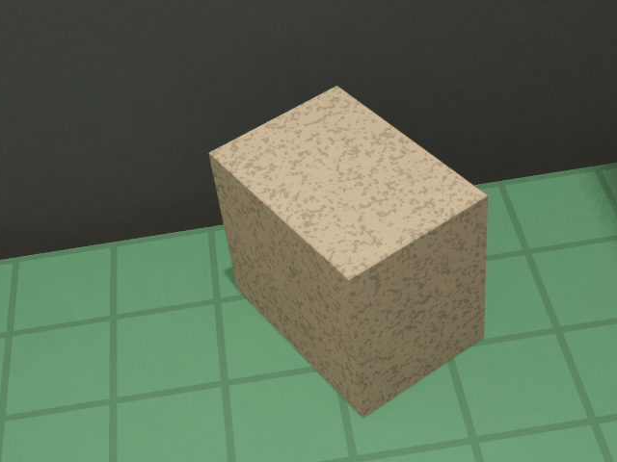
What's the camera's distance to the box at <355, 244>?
Roughly 46.0 cm.
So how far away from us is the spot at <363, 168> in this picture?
Around 49.4 cm.
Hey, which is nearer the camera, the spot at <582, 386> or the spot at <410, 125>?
The spot at <582, 386>.
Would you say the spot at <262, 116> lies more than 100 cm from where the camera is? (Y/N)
N.
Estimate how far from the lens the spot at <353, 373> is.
It's 49.5 cm away.
